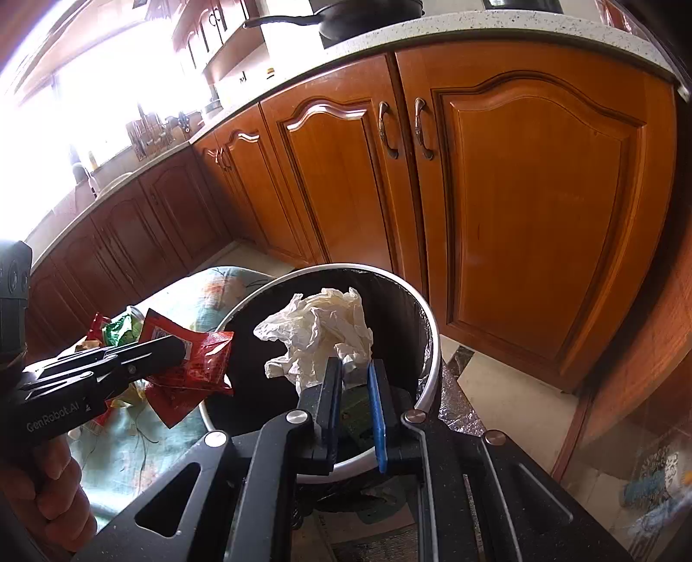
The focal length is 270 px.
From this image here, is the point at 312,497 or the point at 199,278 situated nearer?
the point at 312,497

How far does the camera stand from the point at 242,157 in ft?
2.803

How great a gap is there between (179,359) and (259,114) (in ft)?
2.527

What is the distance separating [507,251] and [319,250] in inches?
24.62

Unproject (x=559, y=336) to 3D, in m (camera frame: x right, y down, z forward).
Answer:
(0.440, 0.086, 0.437)

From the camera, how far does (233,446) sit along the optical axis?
0.064 m

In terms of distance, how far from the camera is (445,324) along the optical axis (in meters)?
0.689

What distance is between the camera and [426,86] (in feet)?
1.045

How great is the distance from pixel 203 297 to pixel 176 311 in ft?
0.179

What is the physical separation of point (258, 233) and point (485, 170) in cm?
109.0

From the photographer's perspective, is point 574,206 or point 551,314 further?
point 551,314

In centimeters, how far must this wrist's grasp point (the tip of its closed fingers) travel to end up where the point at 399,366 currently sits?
14.8

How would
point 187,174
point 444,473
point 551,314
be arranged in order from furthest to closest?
point 187,174, point 551,314, point 444,473

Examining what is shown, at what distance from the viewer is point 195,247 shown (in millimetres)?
1416

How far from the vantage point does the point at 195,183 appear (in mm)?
1256

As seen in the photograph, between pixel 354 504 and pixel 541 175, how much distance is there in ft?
1.550

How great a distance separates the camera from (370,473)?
0.144 meters

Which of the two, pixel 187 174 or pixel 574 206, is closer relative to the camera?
pixel 574 206

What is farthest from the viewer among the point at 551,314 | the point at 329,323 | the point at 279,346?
the point at 551,314

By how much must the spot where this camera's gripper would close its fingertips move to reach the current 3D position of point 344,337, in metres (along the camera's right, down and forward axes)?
(-0.005, -0.015, 0.007)

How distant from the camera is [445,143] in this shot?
38.0 centimetres

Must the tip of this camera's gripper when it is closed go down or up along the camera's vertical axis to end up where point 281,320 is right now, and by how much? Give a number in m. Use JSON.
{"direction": "up", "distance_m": 0.023}

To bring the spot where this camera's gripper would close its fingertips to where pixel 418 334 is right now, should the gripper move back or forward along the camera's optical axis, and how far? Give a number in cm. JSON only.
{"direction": "forward", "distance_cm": 9.2}

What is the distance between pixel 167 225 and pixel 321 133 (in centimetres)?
122.3

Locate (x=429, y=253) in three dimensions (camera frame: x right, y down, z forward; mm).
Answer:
(173, -93, 576)

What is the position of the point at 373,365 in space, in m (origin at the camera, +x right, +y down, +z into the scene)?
(0.009, 0.030, 0.112)

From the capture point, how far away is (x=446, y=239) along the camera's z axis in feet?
1.702
